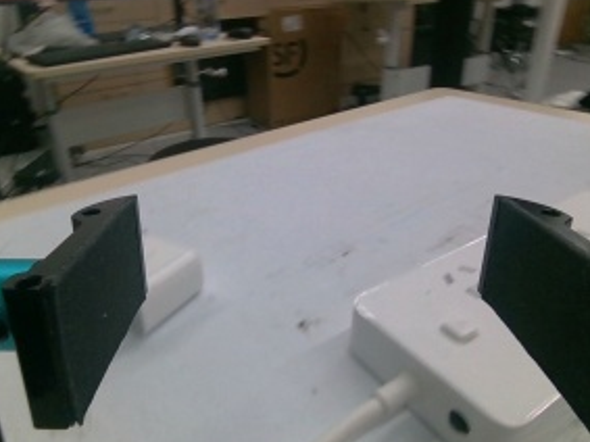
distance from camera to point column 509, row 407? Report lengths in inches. 6.4 in
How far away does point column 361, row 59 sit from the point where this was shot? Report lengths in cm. 271.4 cm
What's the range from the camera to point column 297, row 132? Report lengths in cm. 55.8 cm
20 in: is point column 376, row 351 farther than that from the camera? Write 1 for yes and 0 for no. 0
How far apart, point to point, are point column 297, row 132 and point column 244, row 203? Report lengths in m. 0.212 m
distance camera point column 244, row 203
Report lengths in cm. 37.3 cm
